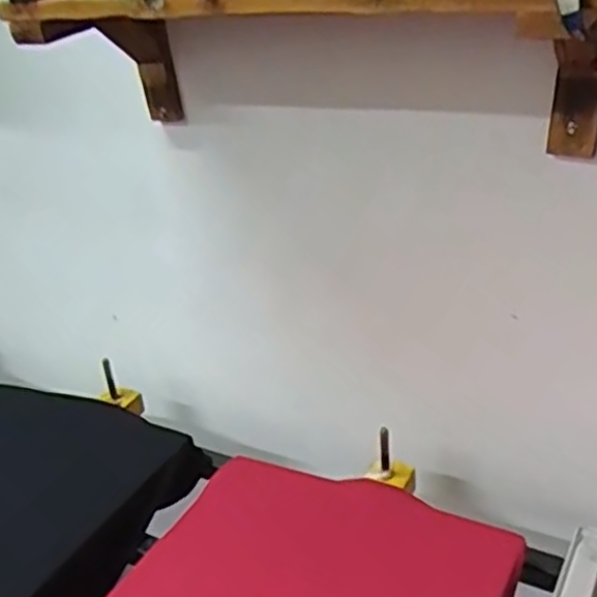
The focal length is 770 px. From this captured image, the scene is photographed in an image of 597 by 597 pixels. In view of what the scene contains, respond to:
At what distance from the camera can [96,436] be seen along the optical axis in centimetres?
128.9

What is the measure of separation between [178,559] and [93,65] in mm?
645

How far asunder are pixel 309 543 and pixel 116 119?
65.0 cm

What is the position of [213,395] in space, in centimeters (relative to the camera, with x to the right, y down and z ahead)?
(-16.5, 18.9, 149.2)

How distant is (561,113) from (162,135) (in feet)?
1.927

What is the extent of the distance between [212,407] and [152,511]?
1.433ft

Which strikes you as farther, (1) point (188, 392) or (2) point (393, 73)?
(1) point (188, 392)

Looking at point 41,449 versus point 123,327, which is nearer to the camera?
point 41,449

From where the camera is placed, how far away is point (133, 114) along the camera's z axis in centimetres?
114.0

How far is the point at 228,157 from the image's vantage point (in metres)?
1.263

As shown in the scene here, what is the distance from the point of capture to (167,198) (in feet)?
4.192

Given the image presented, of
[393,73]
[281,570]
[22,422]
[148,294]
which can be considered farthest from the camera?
[148,294]

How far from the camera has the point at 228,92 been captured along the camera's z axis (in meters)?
1.154

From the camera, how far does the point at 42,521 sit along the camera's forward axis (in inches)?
51.08

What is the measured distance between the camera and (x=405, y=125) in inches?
45.85

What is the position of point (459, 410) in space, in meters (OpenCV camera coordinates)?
(0.263, 0.183, 1.256)

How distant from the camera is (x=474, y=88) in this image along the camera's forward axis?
3.324ft

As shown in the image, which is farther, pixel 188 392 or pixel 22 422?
pixel 188 392

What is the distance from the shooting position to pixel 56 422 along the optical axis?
1239 mm

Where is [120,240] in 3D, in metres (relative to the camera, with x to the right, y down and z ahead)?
(-0.301, -0.098, 1.309)

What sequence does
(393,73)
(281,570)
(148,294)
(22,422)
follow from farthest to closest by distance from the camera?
(148,294)
(22,422)
(393,73)
(281,570)

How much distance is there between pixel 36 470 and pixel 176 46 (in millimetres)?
702

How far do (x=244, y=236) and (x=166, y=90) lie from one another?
0.344 m
